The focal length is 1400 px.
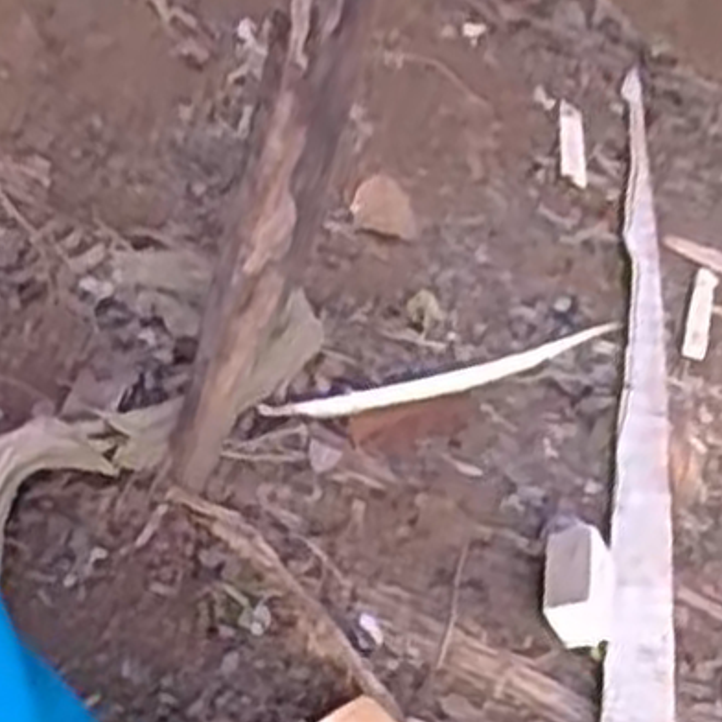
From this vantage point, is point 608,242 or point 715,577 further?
point 608,242

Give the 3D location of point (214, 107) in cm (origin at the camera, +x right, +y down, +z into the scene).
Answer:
(-15.3, -26.1, 151.4)

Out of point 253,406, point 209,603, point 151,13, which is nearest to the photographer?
point 209,603

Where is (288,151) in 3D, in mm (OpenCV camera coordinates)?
(-43, -123, 864)

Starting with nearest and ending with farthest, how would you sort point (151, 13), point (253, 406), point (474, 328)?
point (253, 406)
point (474, 328)
point (151, 13)

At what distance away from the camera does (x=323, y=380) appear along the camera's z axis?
3.750 feet

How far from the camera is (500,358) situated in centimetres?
130.3

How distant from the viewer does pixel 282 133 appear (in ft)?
2.762

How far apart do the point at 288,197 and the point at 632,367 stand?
53.7 centimetres

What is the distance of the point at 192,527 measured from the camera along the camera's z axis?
3.125 ft

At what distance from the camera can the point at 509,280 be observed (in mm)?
1453

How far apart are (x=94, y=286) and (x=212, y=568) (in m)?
0.261

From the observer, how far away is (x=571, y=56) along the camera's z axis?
237.2cm

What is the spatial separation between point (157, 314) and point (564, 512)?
355mm

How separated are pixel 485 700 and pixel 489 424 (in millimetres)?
345

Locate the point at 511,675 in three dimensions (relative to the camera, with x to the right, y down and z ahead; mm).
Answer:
(106, 220, 964)

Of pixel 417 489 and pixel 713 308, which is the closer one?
pixel 417 489

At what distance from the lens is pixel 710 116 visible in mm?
2284

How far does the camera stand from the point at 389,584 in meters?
0.999

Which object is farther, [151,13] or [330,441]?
[151,13]

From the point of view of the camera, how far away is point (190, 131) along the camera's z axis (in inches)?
58.46

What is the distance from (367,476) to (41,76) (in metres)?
0.517

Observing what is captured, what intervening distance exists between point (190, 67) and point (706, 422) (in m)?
0.681
